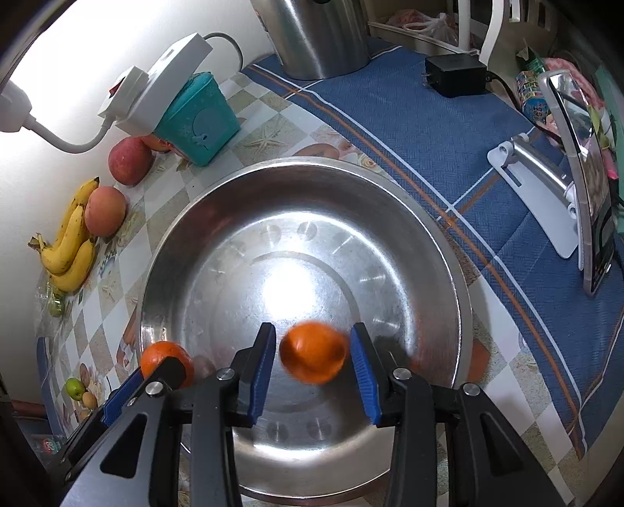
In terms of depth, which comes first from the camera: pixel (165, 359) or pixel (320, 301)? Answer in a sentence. Of pixel (165, 359) and pixel (320, 301), the one in front from the camera's view is pixel (165, 359).
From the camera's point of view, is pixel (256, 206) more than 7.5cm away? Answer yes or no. yes
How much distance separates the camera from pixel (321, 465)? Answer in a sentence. Seen from the camera, pixel (321, 465) lies at a depth of 11.7cm.
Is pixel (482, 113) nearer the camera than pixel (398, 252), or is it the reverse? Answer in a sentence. Between pixel (482, 113) and pixel (398, 252), the lens is nearest to pixel (398, 252).
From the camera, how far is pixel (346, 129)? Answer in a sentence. The camera sees pixel (346, 129) at a depth of 19.1cm.
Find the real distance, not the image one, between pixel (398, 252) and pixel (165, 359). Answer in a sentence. From pixel (398, 252) to pixel (165, 359) it is 15.7cm.
